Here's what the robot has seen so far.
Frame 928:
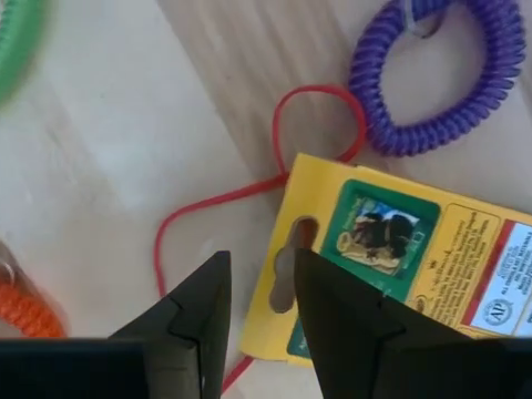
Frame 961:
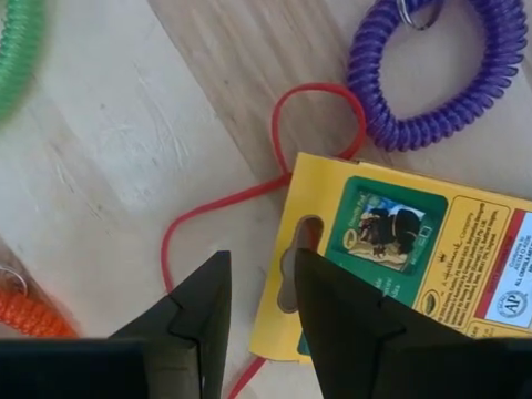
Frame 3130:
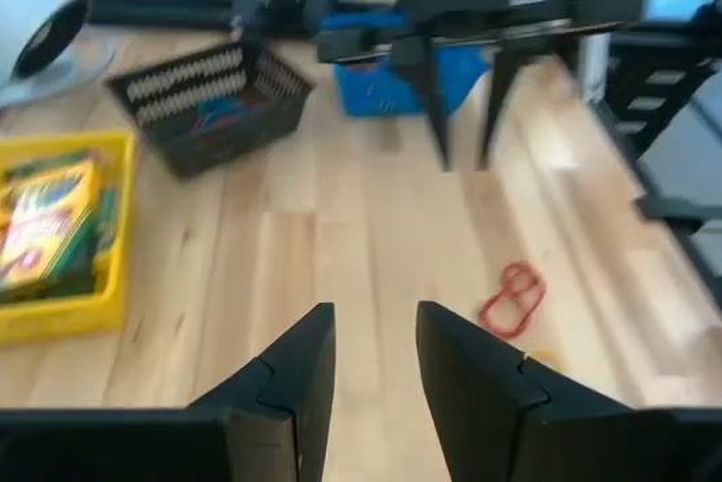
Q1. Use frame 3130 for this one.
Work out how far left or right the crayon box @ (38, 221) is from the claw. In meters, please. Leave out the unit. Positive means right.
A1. -0.215

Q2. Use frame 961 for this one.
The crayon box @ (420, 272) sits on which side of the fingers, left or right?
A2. right

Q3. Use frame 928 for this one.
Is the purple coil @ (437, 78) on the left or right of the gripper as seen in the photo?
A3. right

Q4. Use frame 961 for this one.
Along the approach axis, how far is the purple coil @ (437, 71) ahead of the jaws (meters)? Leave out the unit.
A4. 0.028

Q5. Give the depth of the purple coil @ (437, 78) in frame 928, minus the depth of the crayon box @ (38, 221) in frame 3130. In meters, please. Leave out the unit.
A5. -0.170

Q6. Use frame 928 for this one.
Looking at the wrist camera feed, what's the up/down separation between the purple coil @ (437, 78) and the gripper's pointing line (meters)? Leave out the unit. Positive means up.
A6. 0.054

